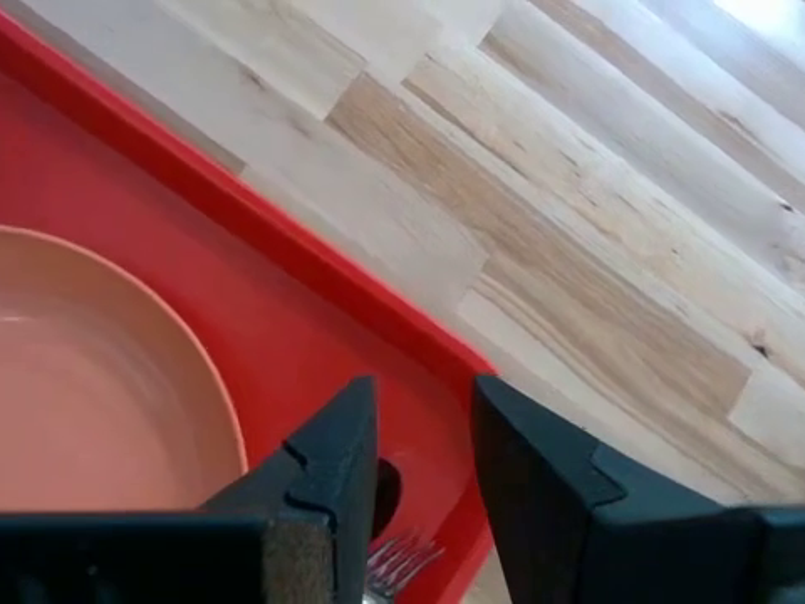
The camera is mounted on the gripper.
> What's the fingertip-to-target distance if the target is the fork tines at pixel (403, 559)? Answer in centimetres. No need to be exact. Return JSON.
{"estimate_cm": 21}
